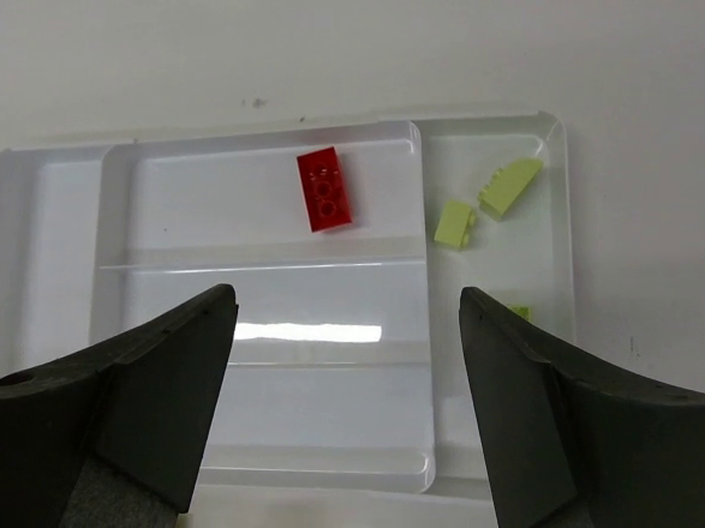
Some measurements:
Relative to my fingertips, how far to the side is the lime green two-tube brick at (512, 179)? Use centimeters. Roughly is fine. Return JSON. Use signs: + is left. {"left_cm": -11}
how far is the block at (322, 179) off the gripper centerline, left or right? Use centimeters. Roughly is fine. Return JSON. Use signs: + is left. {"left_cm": 3}
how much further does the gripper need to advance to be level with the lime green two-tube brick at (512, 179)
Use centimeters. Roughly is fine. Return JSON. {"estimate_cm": 17}
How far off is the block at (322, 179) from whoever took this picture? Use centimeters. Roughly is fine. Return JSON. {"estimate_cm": 37}
